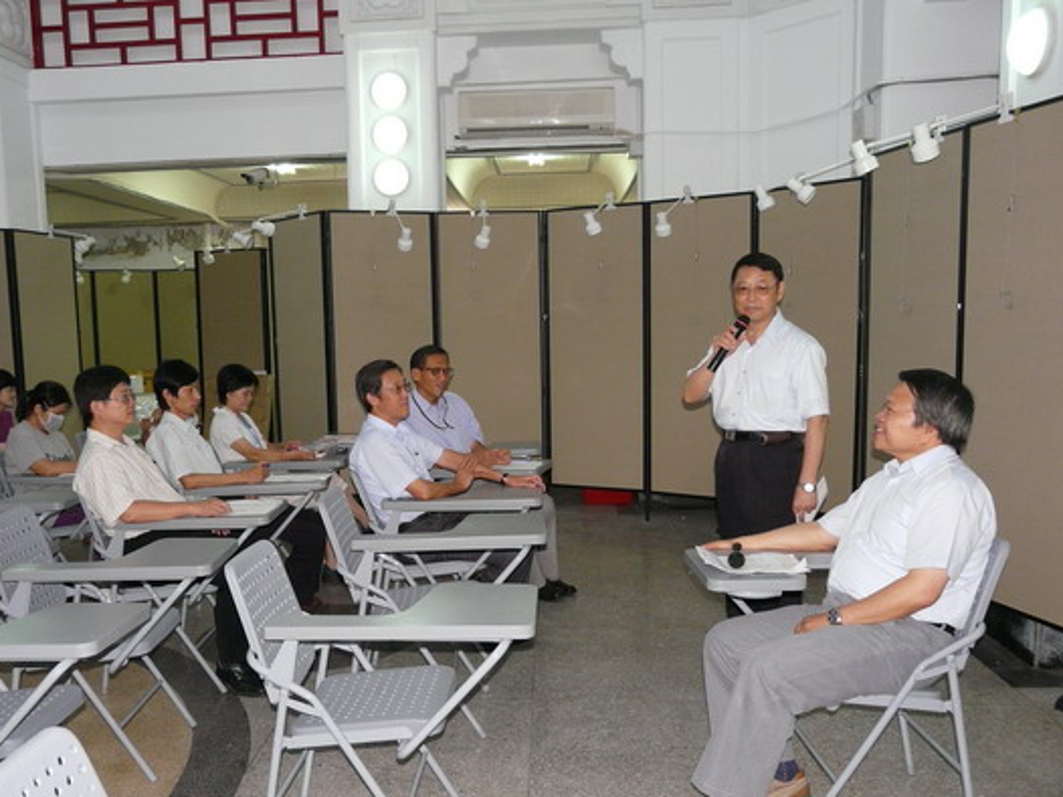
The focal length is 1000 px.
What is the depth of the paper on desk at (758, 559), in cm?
276.0
